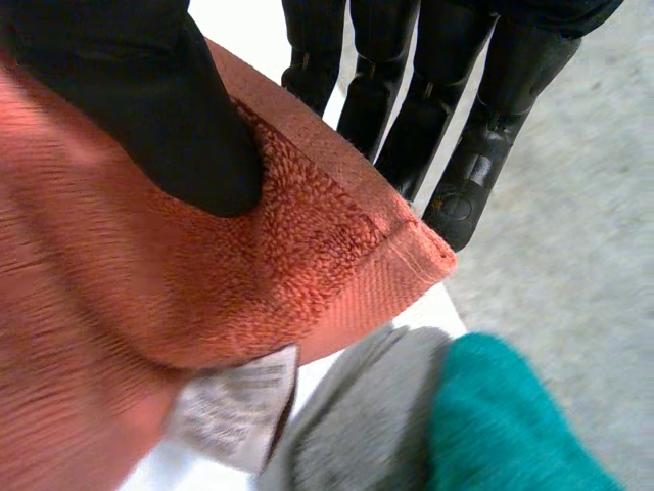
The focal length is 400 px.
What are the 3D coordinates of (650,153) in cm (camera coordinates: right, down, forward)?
(35.8, -9.7, 43.6)

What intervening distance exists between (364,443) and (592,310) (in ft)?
1.48

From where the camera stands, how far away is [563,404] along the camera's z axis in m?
0.52

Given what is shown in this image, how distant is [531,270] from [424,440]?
15.90 inches

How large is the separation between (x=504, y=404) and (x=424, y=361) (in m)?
0.07

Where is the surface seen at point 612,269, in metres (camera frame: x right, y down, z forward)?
(0.341, 0.032, 0.471)

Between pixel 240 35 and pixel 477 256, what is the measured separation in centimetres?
38.7

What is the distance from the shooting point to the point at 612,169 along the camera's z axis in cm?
45.3

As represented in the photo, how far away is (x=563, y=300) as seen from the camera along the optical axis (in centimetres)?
49.9

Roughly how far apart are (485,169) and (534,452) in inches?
3.62

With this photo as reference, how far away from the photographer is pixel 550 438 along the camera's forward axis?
0.523 feet

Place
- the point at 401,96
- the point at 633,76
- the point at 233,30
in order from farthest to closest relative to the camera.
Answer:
the point at 401,96, the point at 633,76, the point at 233,30

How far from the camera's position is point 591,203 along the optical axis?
0.47 metres

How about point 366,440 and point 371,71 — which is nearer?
point 371,71

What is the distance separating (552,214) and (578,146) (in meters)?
0.08

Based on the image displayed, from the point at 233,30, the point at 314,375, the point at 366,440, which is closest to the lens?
the point at 366,440

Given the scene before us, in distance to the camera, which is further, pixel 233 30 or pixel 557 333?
pixel 557 333

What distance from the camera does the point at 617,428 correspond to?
0.50m

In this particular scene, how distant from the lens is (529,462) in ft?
0.39

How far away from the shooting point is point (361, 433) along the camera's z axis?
166 mm

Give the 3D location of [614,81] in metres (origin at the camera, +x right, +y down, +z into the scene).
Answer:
(0.320, -0.177, 0.439)

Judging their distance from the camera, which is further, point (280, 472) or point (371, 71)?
point (280, 472)

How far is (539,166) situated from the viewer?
0.48 m
